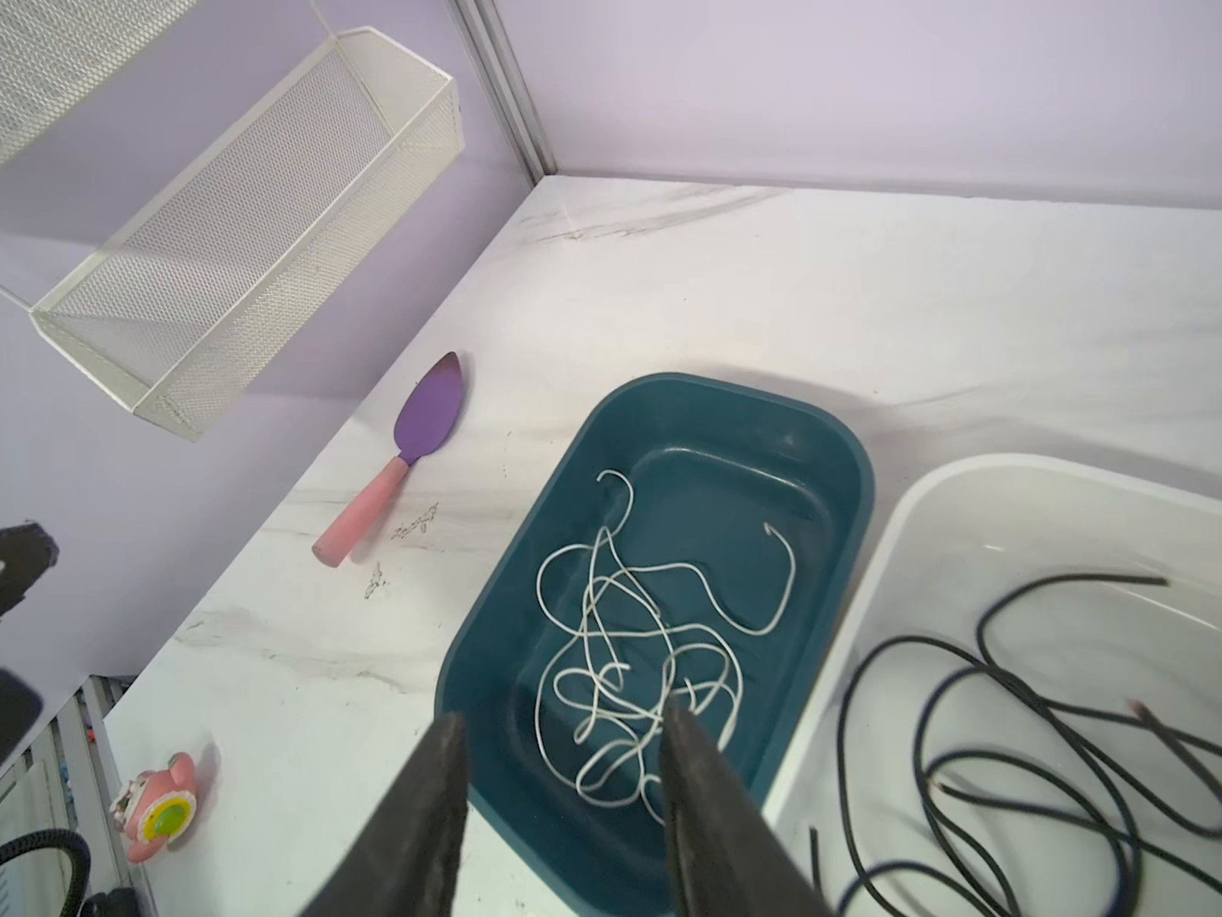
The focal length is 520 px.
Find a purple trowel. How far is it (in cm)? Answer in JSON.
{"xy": [431, 409], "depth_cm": 48.7}
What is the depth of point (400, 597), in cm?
40.0
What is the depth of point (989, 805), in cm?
21.6
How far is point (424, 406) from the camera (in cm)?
49.2
